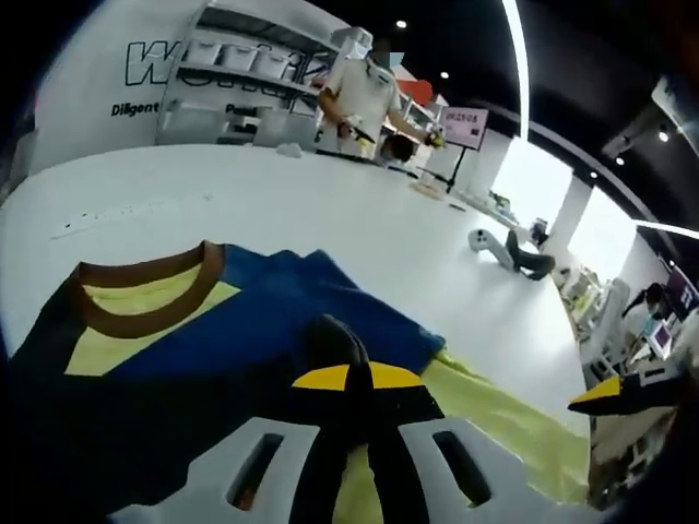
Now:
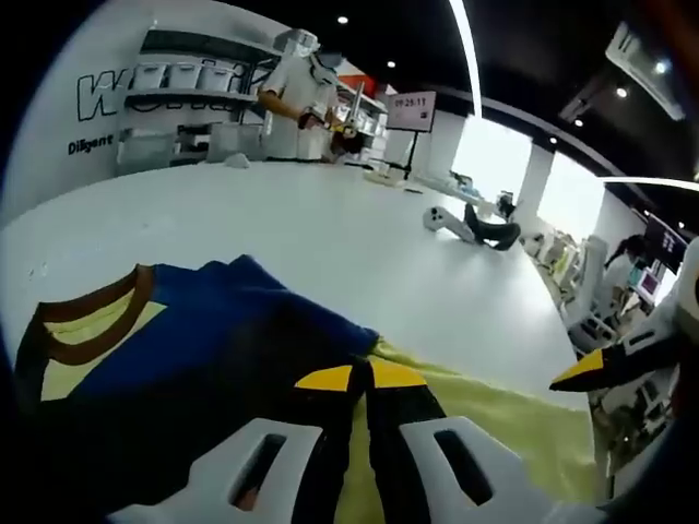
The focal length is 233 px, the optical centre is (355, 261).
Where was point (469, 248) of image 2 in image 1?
[505, 273]
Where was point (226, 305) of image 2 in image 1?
[303, 296]
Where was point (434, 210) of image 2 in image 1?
[480, 231]
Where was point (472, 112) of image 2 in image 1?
[518, 135]
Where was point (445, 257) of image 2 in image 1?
[482, 279]
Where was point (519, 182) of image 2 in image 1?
[555, 213]
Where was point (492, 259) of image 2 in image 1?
[524, 287]
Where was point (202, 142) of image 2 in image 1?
[250, 124]
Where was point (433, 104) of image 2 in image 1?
[484, 122]
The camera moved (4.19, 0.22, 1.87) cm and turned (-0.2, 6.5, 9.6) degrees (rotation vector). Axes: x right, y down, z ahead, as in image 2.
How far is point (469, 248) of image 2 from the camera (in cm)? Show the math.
Same point in image 1: (505, 273)
Lens distortion: too large to triangulate
Depth ≈ 46.3 cm
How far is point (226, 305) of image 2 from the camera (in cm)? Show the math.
Same point in image 1: (303, 296)
Lens distortion: too large to triangulate
Depth ≈ 15.5 cm
